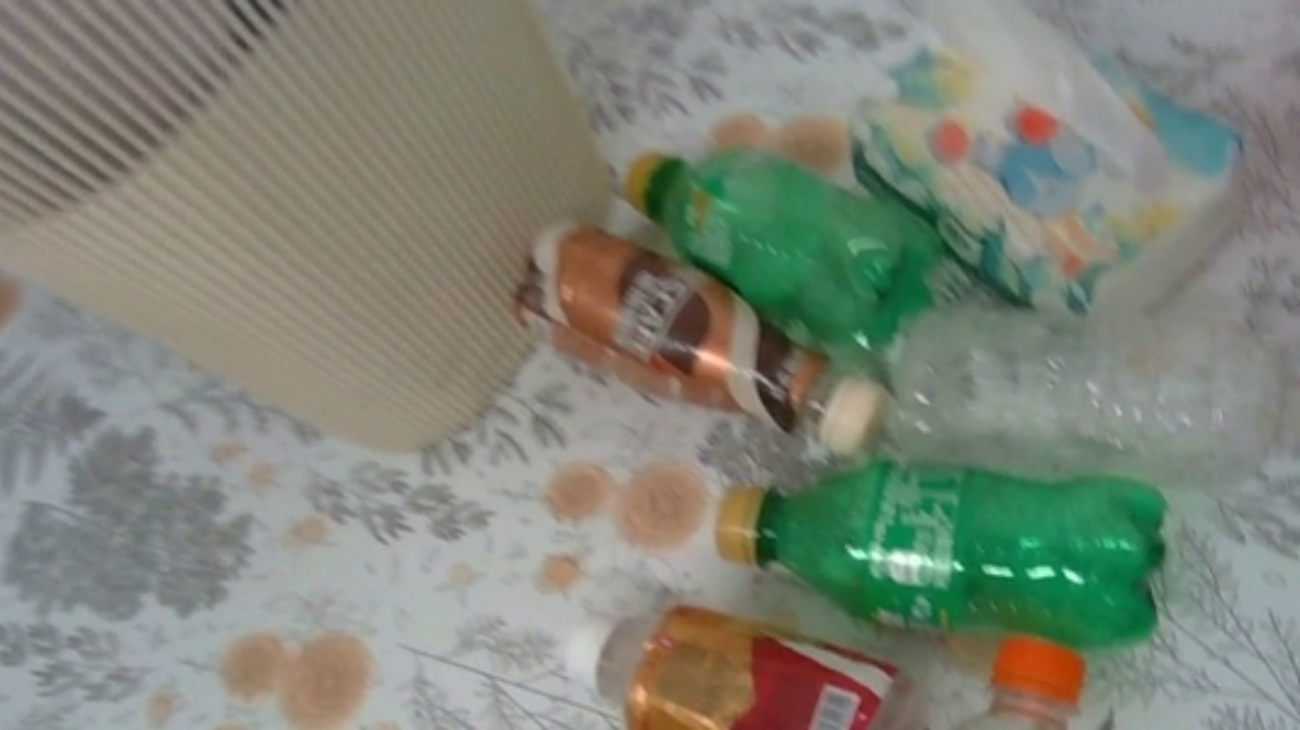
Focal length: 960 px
the green bottle at pixel <960, 548> tip-to-tip length:
0.157 meters.
the orange cap at pixel <1043, 667> distance from viewpoint:
0.319 meters.
true width of the green bottle at pixel <960, 548>:
0.056 meters.
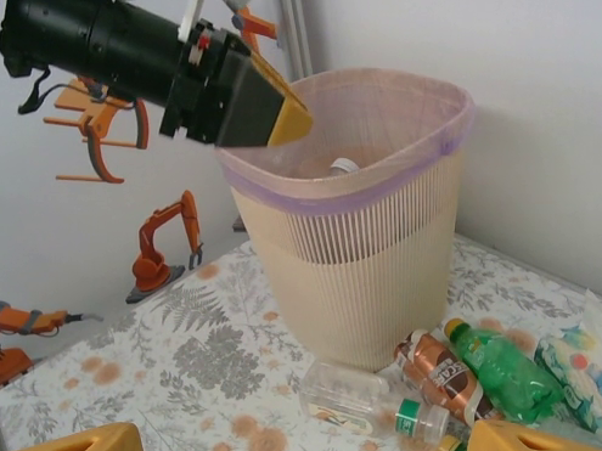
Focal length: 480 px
the green bottle at pixel <524, 390> distance from viewpoint:
0.500 meters.
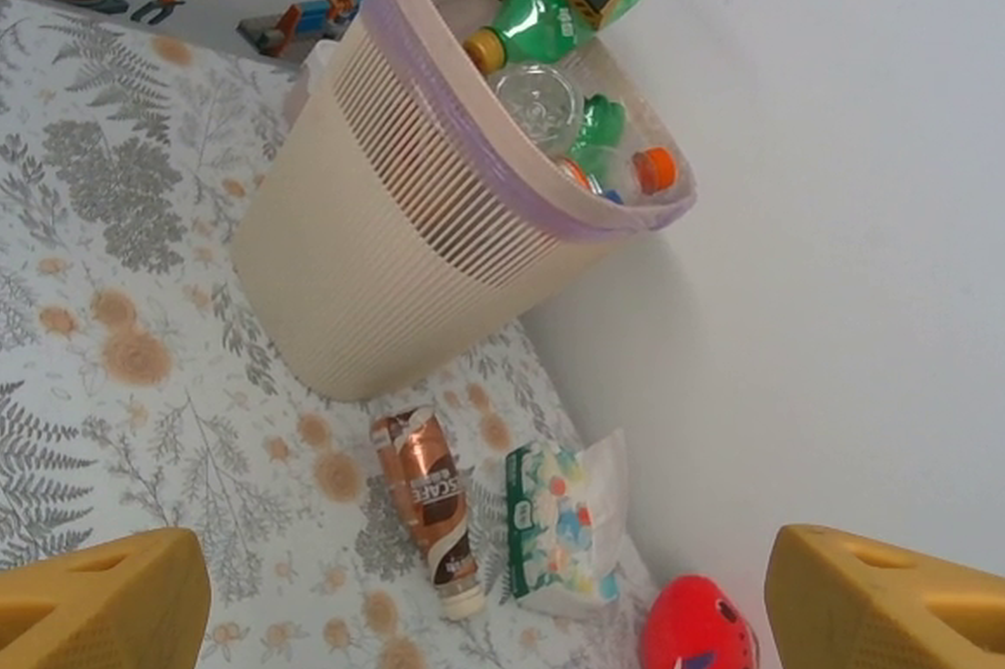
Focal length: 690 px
the tissue packet at pixel <569, 496> distance from viewpoint:
0.609 meters.
